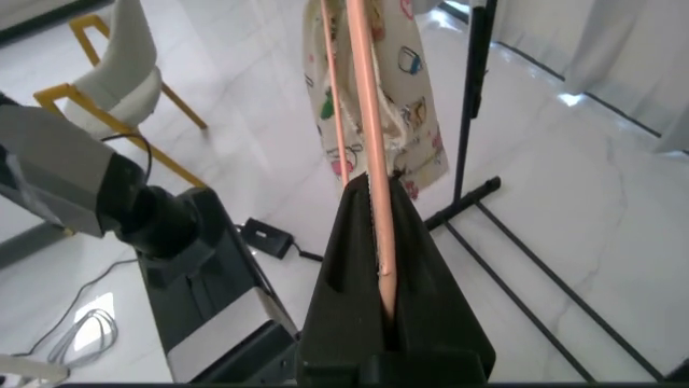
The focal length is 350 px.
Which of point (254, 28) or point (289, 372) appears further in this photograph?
point (254, 28)

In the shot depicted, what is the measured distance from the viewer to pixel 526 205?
1234 millimetres

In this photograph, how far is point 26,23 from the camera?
2804 mm

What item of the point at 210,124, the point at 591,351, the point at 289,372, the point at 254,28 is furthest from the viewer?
the point at 254,28

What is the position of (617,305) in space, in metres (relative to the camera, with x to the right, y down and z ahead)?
(0.805, 0.321, 1.003)

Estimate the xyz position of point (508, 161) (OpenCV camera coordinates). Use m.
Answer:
(0.649, -0.134, 1.351)

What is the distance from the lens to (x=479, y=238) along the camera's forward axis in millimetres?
1198

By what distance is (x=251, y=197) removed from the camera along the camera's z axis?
4.846 ft

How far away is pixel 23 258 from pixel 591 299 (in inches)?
89.73

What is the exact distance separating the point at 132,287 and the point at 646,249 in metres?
1.797

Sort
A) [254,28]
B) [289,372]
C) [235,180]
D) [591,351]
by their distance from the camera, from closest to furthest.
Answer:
[289,372] → [591,351] → [235,180] → [254,28]

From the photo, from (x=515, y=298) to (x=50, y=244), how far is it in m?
1.944

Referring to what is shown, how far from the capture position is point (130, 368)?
3.851ft

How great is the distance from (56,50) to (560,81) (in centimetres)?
342.4

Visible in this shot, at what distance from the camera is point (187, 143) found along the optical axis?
5.735 feet

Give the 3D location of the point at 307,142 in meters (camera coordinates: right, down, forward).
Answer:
(-0.159, -0.241, 1.601)

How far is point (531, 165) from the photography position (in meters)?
1.322

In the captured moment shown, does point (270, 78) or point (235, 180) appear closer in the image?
point (235, 180)

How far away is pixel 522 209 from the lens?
48.30 inches

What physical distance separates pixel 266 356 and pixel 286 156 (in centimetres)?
122.4

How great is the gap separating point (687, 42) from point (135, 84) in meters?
1.800

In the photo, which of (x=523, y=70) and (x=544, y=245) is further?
(x=523, y=70)

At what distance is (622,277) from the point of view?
104.0 centimetres
